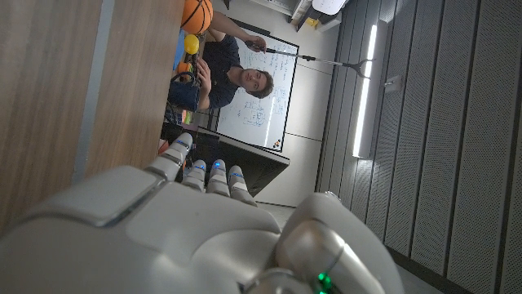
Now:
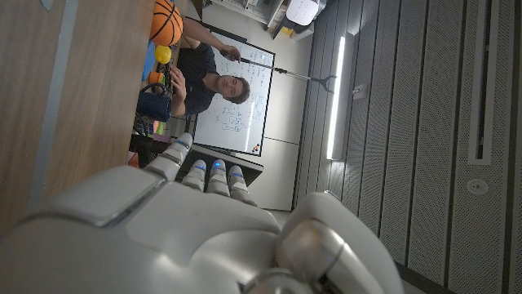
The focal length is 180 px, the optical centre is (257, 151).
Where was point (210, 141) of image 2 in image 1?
[232, 135]
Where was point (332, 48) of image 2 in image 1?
[361, 38]
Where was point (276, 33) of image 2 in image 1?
[301, 24]
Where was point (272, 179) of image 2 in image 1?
[293, 175]
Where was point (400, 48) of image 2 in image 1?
[444, 33]
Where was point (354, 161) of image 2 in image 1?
[384, 159]
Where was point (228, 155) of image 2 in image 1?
[254, 147]
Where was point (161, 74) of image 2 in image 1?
[189, 64]
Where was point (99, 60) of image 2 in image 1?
[136, 40]
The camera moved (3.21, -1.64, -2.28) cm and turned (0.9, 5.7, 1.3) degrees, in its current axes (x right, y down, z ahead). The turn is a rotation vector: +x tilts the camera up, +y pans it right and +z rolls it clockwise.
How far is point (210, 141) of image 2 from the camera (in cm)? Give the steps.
Same point in image 1: (232, 135)
Lens distortion: small
Corrected for the turn = (232, 135) rotated by (-0.9, -5.7, -1.3) degrees = (213, 138)
Shift in x = 213 - 210 = 3 px, too small to triangulate
Estimated depth ≈ 193.6 cm
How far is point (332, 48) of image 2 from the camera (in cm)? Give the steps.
Same point in image 1: (361, 38)
Lens distortion: small, but non-square pixels can throw off triangulation
Estimated depth ≈ 216.9 cm
